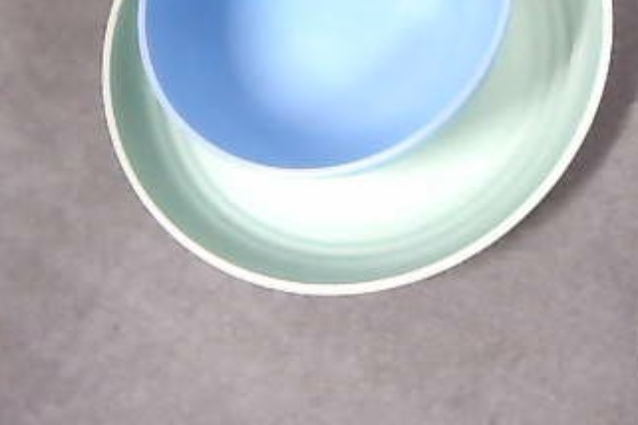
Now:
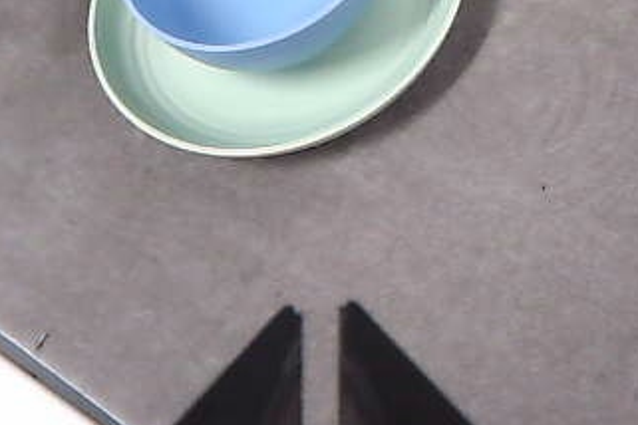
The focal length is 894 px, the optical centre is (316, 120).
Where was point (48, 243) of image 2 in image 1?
out of view
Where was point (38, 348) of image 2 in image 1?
out of view
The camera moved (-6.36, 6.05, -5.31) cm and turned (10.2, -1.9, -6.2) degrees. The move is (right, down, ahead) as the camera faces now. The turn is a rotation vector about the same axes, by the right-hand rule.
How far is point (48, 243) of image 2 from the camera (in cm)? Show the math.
Same point in image 1: out of view, so can't triangulate
Depth ≈ 44.3 cm
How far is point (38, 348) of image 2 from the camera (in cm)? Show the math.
Same point in image 1: out of view, so can't triangulate
Depth ≈ 41.6 cm
